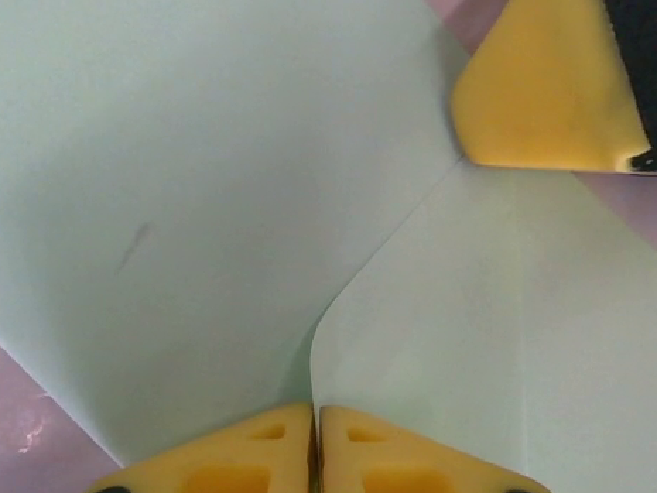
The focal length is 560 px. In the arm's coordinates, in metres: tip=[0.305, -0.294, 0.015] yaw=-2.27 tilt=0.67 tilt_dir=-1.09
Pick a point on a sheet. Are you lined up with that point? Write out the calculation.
Sheet: pixel (151, 141)
Spot straight below the gripper: (312, 431)
Offset right in the picture ≈ -0.029 m
Offset up in the picture ≈ 0.049 m
Picture right, in the arm's axes = (cos(yaw), sin(yaw)) = (cos(-2.27), sin(-2.27)) = (-0.644, -0.765)
Picture up, in the arm's axes = (-sin(yaw), cos(yaw)) = (0.765, -0.644)
Move = offset right × picture right + offset up × picture up = -0.029 × (-0.644, -0.765) + 0.049 × (0.765, -0.644) = (0.056, -0.009) m
Goal = tip + move = (0.305, -0.294) + (0.056, -0.009) = (0.361, -0.303) m
Distance to move = √(0.056² + (-0.009)²) = 0.057 m
Lined up (within 0.02 m)? 0.057 ≥ 0.02, so no
